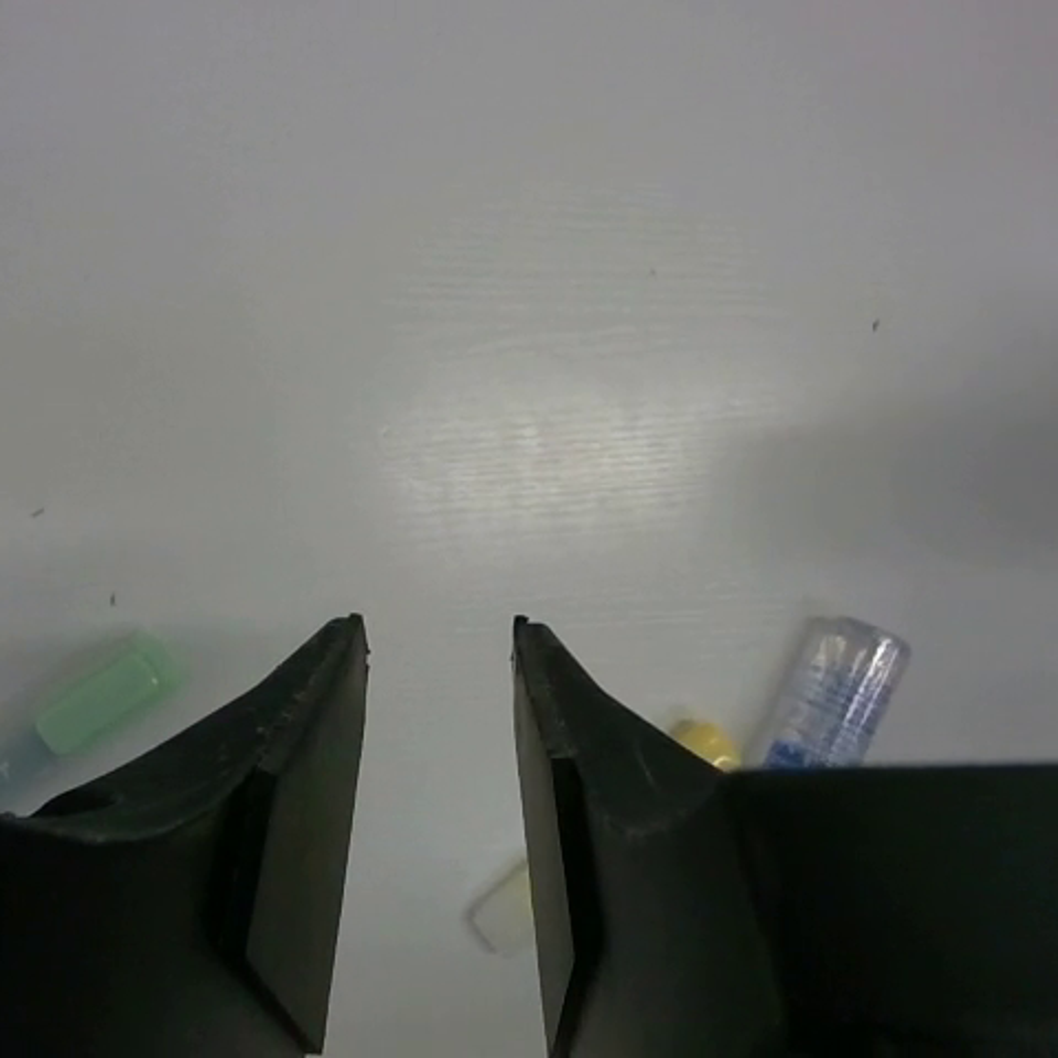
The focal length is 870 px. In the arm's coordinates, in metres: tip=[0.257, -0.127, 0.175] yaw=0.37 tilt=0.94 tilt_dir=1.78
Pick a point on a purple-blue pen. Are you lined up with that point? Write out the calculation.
Purple-blue pen: at (838, 688)
Spot straight below the gripper: (357, 604)
Gap right in the picture ≈ 0.195 m
Gap up in the picture ≈ -0.038 m
Picture right, in the arm's axes = (cos(yaw), sin(yaw)) = (cos(0.37), sin(0.37)) = (0.932, 0.362)
Picture up, in the arm's axes = (-sin(yaw), cos(yaw)) = (-0.362, 0.932)
Move = gap right × picture right + gap up × picture up = 0.195 × (0.932, 0.362) + (-0.038) × (-0.362, 0.932) = (0.195, 0.035) m
Goal = tip + move = (0.257, -0.127) + (0.195, 0.035) = (0.452, -0.092) m
Length of the move = √(0.195² + 0.035²) = 0.198 m
Lined up (within 0.02 m)? 0.198 ≥ 0.02, so no
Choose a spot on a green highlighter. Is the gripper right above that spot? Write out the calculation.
Green highlighter: at (104, 695)
Spot straight below the gripper: (357, 604)
Gap right in the picture ≈ -0.086 m
Gap up in the picture ≈ -0.029 m
Picture right, in the arm's axes = (cos(yaw), sin(yaw)) = (cos(0.37), sin(0.37)) = (0.932, 0.362)
Picture up, in the arm's axes = (-sin(yaw), cos(yaw)) = (-0.362, 0.932)
Move = gap right × picture right + gap up × picture up = -0.086 × (0.932, 0.362) + (-0.029) × (-0.362, 0.932) = (-0.070, -0.058) m
Goal = tip + move = (0.257, -0.127) + (-0.070, -0.058) = (0.187, -0.185) m
Length of the move = √((-0.070)² + (-0.058)²) = 0.091 m
Lined up (within 0.02 m)? 0.091 ≥ 0.02, so no
